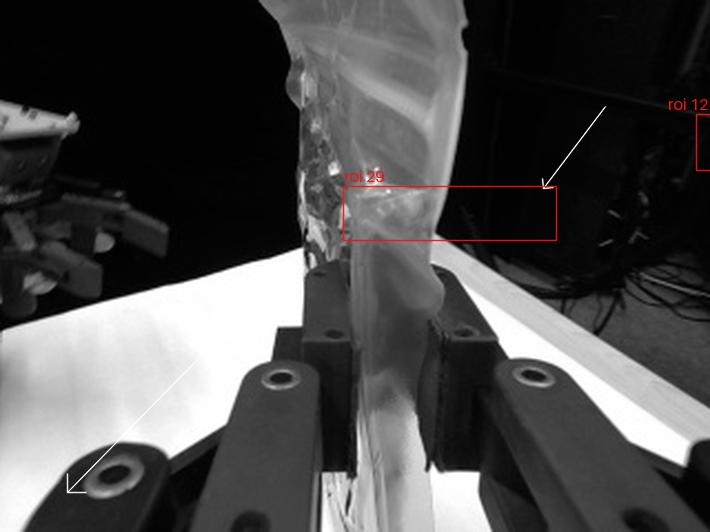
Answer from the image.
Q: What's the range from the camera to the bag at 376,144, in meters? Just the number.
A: 0.082
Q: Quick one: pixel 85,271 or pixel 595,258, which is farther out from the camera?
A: pixel 595,258
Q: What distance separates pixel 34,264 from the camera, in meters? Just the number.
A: 0.328
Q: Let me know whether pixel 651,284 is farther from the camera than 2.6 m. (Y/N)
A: N
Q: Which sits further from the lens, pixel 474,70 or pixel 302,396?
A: pixel 474,70
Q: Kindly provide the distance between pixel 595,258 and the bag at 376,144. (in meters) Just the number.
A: 1.802
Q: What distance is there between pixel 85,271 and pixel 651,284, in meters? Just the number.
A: 2.002
